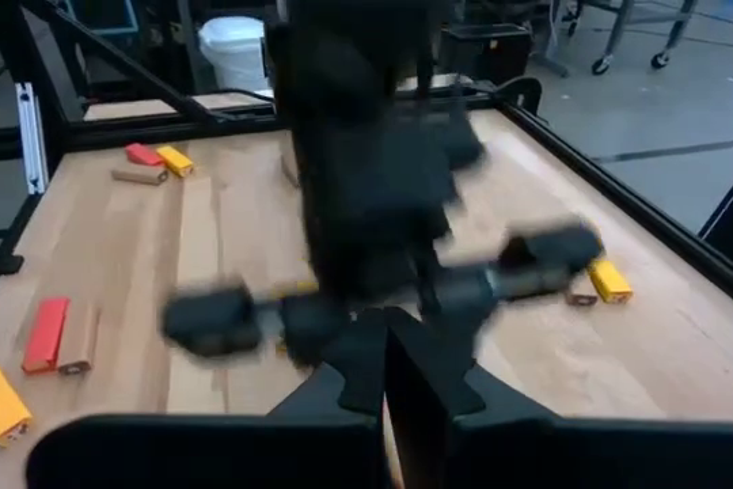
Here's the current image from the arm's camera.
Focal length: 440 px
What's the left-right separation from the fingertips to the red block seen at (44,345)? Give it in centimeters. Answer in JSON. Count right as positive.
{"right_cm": -26.6}
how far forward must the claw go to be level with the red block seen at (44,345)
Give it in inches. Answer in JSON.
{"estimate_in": 8.7}
